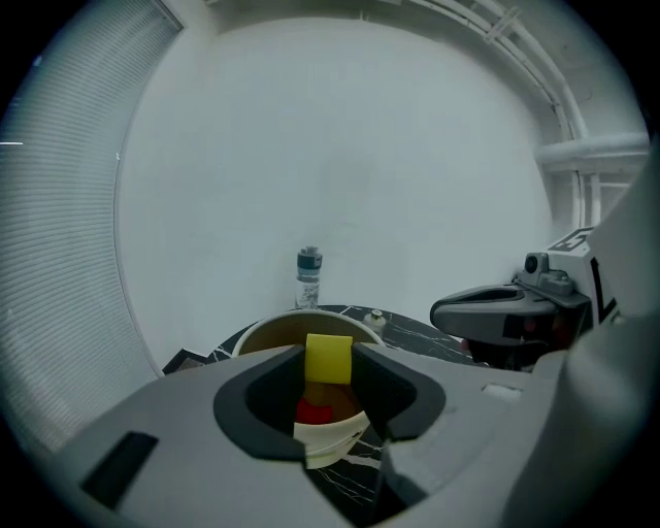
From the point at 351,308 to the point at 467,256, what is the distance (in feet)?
2.416

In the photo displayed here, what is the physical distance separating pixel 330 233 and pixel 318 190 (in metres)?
0.200

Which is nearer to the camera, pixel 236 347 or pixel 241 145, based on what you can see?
pixel 236 347

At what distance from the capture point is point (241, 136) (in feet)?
1.822

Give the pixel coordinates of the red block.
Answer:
[314,411]

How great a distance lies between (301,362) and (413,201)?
2.583 feet

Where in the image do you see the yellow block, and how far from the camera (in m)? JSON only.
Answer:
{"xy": [328, 357], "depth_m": 0.103}

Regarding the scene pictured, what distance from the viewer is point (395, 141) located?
59.1 cm

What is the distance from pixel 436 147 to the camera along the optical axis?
58.9 centimetres

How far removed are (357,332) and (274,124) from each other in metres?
0.878

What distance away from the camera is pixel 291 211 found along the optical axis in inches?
25.93

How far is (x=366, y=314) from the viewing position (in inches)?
24.04

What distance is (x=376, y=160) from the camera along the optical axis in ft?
2.014

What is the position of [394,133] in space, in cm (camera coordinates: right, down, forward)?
(30.9, -62.7, 58.0)

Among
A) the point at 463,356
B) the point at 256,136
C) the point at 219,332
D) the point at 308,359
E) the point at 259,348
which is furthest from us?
the point at 219,332

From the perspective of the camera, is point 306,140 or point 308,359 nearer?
point 308,359

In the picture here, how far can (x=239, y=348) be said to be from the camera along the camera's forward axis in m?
0.148

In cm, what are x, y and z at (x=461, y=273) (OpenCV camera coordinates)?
(75.6, 5.2, 73.5)

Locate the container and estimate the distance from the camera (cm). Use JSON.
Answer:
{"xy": [270, 332], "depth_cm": 21.2}

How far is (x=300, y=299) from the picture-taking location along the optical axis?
43.5 cm
